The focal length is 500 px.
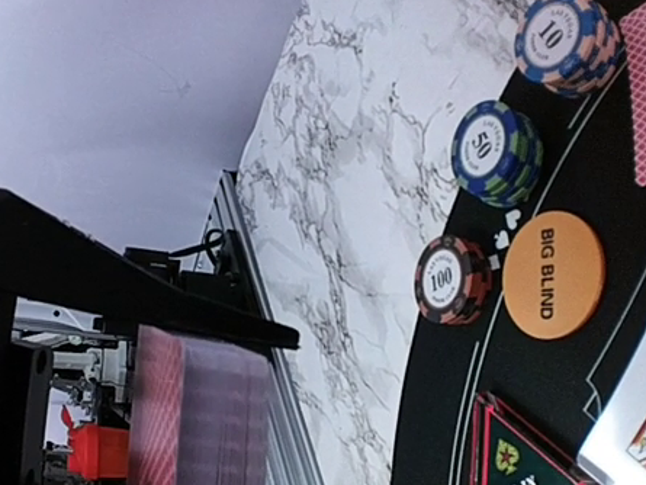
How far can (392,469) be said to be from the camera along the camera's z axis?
24.8 cm

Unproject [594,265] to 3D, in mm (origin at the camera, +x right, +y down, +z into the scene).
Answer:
(97, 7, 162)

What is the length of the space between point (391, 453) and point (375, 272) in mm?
107

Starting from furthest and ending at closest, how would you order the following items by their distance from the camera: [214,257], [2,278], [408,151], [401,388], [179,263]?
[214,257], [179,263], [408,151], [401,388], [2,278]

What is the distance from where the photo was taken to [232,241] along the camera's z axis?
562mm

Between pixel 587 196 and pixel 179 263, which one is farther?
pixel 179 263

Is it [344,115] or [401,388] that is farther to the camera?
[344,115]

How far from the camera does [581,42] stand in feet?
0.514

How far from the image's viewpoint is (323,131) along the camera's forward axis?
0.398 metres

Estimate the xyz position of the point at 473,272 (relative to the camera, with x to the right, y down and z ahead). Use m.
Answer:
(0.064, 0.012, 0.207)

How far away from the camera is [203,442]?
0.067 m

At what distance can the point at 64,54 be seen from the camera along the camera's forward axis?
50.9 centimetres

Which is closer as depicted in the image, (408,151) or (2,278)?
(2,278)

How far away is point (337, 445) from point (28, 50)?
1.761 feet

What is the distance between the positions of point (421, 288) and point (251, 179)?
0.349 meters

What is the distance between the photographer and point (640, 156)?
152 mm

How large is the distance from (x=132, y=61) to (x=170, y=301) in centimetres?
52.9

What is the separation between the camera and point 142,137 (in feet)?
2.020

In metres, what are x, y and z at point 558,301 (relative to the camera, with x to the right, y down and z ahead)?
(0.089, 0.021, 0.174)

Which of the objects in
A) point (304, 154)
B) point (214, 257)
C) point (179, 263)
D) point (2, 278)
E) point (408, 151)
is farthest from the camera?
point (214, 257)

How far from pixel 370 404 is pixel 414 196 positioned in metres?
0.122

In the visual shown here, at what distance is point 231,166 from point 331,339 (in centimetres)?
41.0

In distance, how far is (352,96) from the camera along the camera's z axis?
14.20 inches
